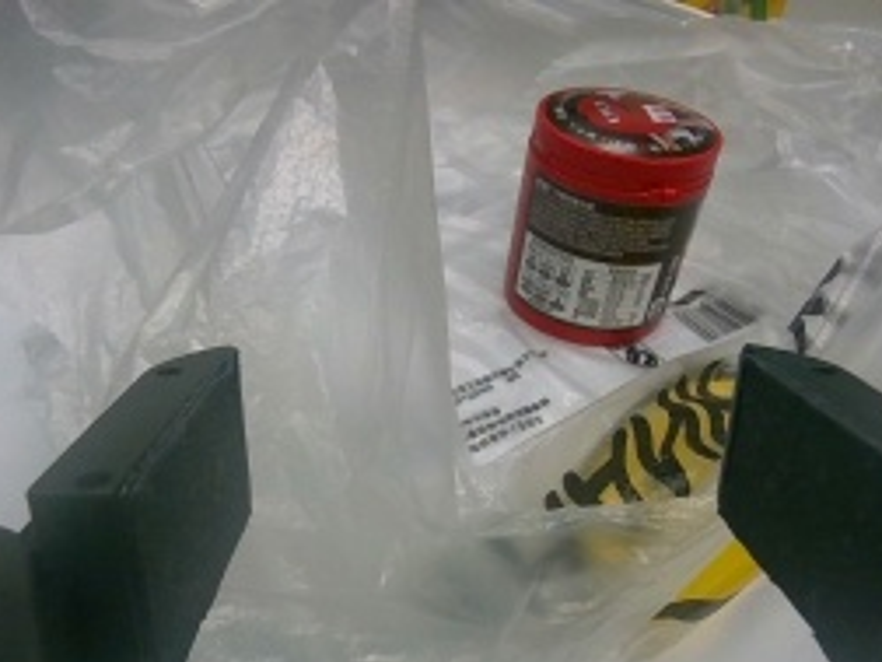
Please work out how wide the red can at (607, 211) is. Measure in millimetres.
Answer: 59 mm.
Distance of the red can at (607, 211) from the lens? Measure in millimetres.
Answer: 247 mm.
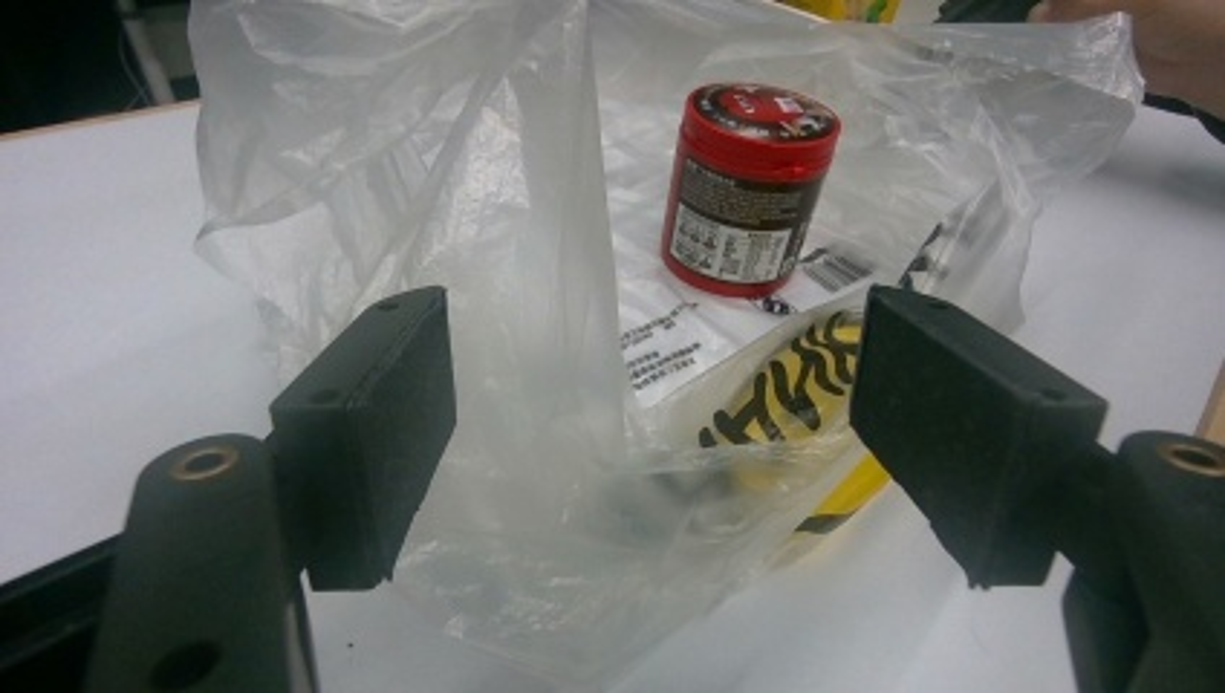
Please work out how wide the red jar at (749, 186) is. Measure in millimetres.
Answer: 60 mm.
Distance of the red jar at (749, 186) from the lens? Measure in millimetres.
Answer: 244 mm.
